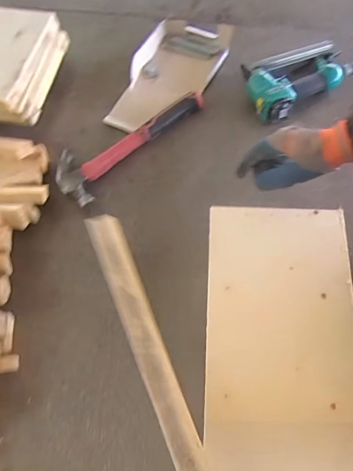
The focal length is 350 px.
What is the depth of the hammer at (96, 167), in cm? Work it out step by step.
Edge pixels: (74, 199), (198, 92)
Real size parallel to the image plane ≈ 31.7 cm
Apparent size = sqrt((198 - 74)^2 + (199 - 92)^2) = 164 px
Depth = focal length * real size / apparent size = 350 * 31.7 / 164 = 67.7 cm
